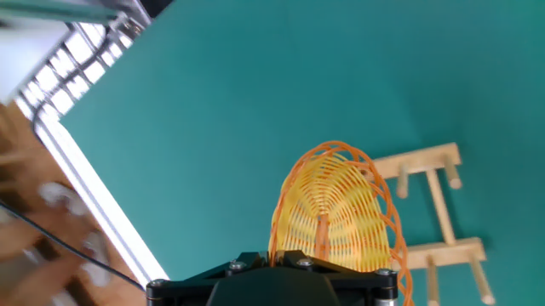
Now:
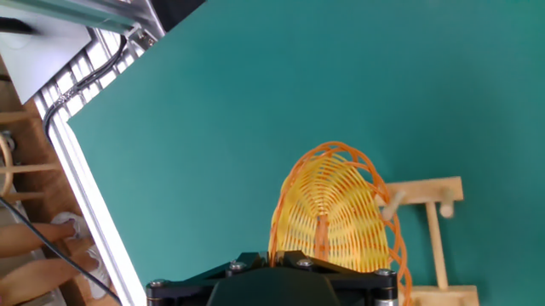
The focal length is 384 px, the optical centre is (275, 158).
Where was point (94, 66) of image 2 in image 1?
[78, 60]
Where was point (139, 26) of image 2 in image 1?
[124, 15]
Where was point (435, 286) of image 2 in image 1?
[443, 242]
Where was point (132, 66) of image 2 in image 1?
[120, 60]
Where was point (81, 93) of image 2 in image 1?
[65, 86]
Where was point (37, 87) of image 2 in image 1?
[15, 84]
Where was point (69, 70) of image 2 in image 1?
[49, 65]
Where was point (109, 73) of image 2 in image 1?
[94, 64]
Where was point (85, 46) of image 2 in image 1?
[63, 38]
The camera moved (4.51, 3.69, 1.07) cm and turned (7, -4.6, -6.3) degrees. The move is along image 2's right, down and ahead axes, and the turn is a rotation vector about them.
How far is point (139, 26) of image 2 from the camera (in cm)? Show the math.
Same point in image 1: (124, 15)
Lens distortion: small
Corrected for the turn = (124, 15) rotated by (-7, 4.6, 6.3) degrees = (176, 56)
Parallax in x = 176 − 139 = 37 px
Pixels from centre = 176 − 275 = -99 px
Depth = (focal length × move right − pixels from centre × move ahead) / parallax = (384 × 4.51 − (-99) × 1.07) / 37 = (1731.84 − (-105.93)) / 37 = 1837.77 / 37 = 49.7 cm
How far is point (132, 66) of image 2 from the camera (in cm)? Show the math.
Same point in image 1: (120, 60)
Lens distortion: small
Corrected for the turn = (120, 60) rotated by (-7, 4.6, 6.3) degrees = (167, 97)
Parallax in x = 167 − 132 = 35 px
Pixels from centre = 167 − 275 = -108 px
Depth = (focal length × move right − pixels from centre × move ahead) / parallax = (384 × 4.51 − (-108) × 1.07) / 35 = (1731.84 − (-115.56)) / 35 = 1847.4 / 35 = 52.8 cm
